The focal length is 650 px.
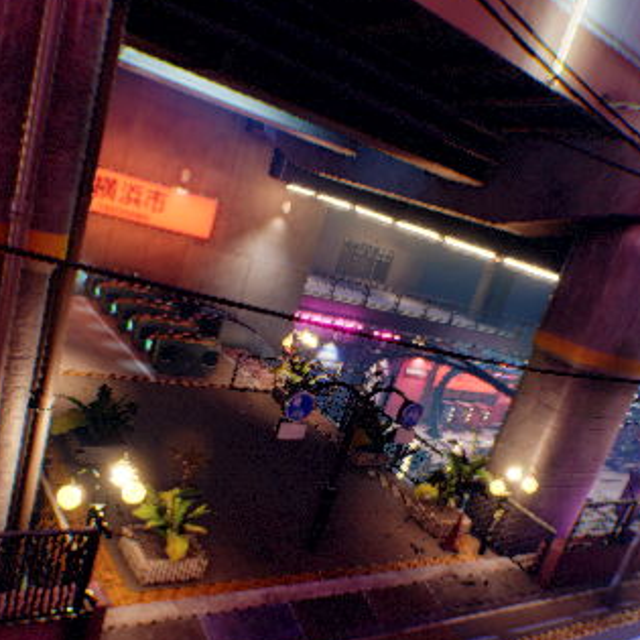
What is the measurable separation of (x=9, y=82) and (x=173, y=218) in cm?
1944

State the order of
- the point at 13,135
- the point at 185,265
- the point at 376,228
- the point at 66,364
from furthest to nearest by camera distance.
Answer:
the point at 376,228, the point at 185,265, the point at 66,364, the point at 13,135

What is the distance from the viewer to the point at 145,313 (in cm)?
2062

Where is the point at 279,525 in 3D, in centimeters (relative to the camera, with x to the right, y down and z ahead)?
(-80, 414, 1254)

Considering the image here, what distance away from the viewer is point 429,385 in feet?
143

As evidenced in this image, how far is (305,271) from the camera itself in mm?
30386

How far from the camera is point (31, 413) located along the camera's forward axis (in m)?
9.09

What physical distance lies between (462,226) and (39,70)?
44.9ft

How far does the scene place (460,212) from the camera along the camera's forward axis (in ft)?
55.5

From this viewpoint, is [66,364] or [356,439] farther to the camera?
[66,364]

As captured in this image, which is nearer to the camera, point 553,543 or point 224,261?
point 553,543

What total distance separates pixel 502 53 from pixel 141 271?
1835 centimetres

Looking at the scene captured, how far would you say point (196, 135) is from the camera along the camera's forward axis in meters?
26.0

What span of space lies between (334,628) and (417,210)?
13544mm

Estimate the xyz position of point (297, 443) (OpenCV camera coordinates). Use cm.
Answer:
(-58, 339, 1707)

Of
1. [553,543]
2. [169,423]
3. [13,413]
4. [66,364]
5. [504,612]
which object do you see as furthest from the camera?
[66,364]

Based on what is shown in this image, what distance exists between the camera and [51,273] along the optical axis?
7896 mm

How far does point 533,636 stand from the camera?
1148 centimetres

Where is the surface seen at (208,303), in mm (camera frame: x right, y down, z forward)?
(-4719, -488, 28299)

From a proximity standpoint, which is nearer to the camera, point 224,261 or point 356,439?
point 356,439

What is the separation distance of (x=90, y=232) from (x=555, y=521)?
18.9 m

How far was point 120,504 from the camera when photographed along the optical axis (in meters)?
11.6

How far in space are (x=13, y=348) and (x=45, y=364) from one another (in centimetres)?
78
